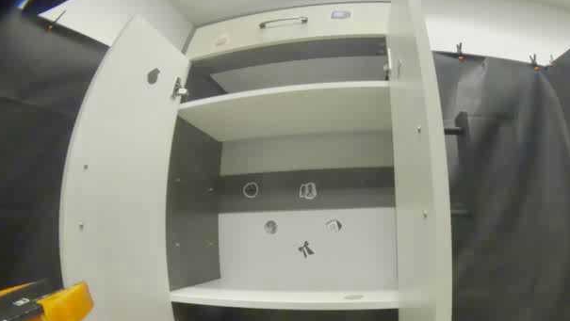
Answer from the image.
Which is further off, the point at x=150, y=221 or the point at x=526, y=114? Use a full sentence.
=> Checking the point at x=150, y=221 against the point at x=526, y=114, the farther from the camera turns out to be the point at x=526, y=114.
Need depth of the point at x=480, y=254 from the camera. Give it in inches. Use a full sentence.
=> From the lens, the point at x=480, y=254 is about 32.7 in away.
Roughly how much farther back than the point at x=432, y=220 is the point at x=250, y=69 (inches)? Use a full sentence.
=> Relative to the camera, the point at x=250, y=69 is deeper than the point at x=432, y=220 by 22.7 in.
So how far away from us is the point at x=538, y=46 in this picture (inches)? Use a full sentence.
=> Looking through the camera, the point at x=538, y=46 is about 40.2 in away.
